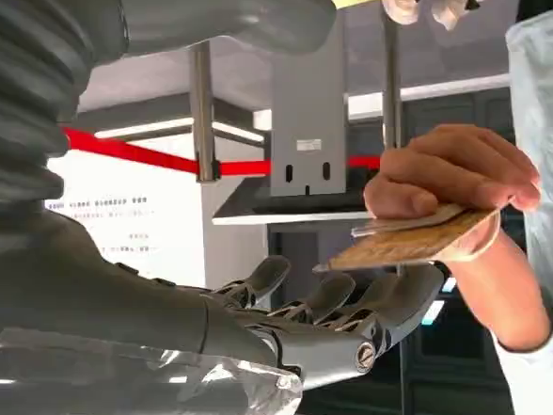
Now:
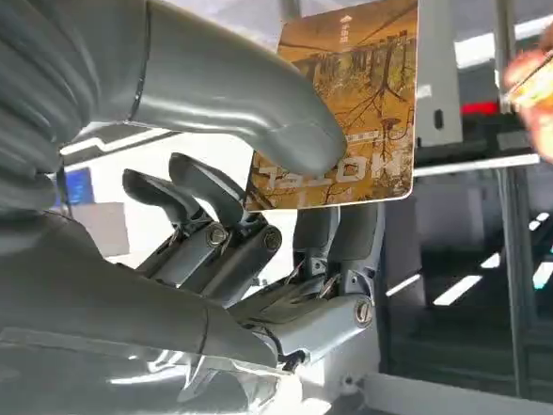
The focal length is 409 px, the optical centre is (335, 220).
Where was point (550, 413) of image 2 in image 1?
out of view
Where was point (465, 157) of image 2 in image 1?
[346, 207]
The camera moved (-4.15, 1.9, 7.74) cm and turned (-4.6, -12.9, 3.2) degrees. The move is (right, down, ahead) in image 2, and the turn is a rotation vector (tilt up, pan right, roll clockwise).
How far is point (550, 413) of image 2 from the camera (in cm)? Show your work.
In image 1: out of view, so can't triangulate
Estimated depth ≈ 309.4 cm
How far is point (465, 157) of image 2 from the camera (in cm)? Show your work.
In image 1: (346, 207)
Lens distortion: small
Without the rotation = (346, 207) rotated by (4.6, 12.9, -3.2) degrees = (439, 170)
Parallax in x = 439 - 465 = -26 px
Pixels from centre = 439 - 335 = 104 px
Depth = (focal length * move right - pixels from centre * move ahead) / parallax = (409 * (-4.15) - 104 * 7.74) / (-26) = (-1697.35 - 804.96) / (-26) = -2502.31 / (-26) = 96.2 cm
